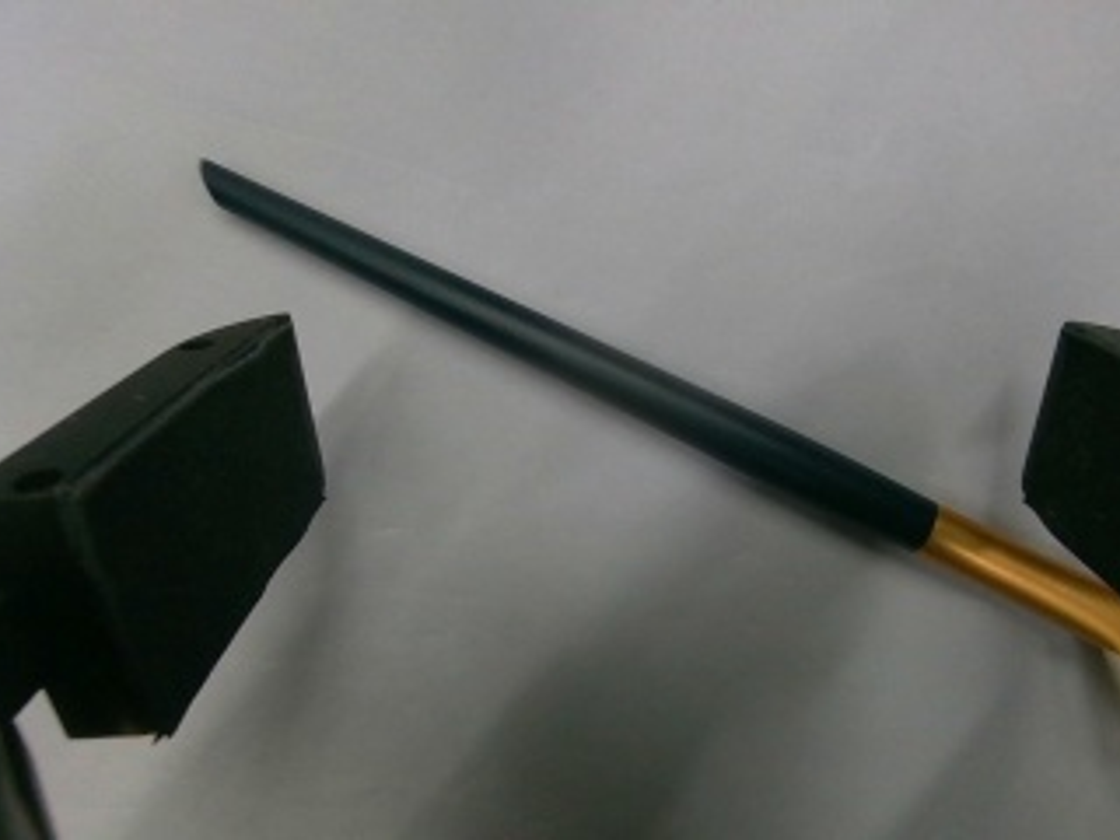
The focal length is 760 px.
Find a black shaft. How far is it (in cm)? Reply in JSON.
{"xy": [771, 453], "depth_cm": 10.4}
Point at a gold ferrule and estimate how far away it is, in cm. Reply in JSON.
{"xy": [1058, 593], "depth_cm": 10.2}
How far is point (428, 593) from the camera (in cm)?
10.6
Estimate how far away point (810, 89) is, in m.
0.109
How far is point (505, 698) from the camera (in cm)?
10.6
